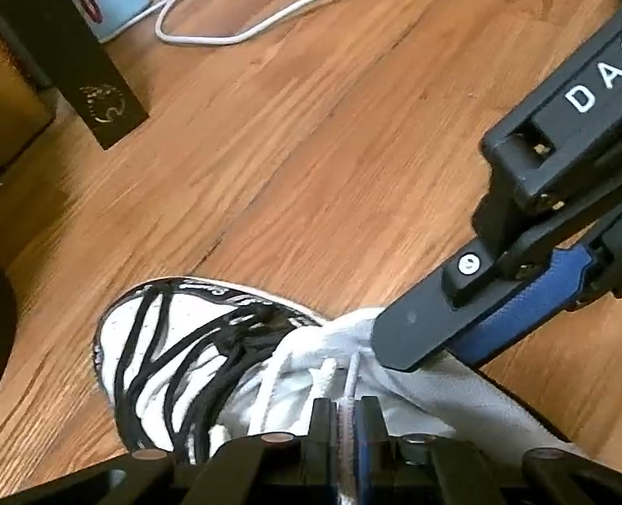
| the surface at [280, 325] observed depth | 25.8 cm. |
| the surface at [614, 273] rearward offset from the surface at [608, 57] | 6.6 cm. |
| the surface at [129, 210] observed depth | 42.7 cm. |
| depth to the surface at [378, 352] | 17.1 cm. |
| which farther the surface at [551, 179] or the surface at [159, 240] | The surface at [159, 240]. |
| direct distance the surface at [378, 352]–the surface at [608, 57] | 10.4 cm. |
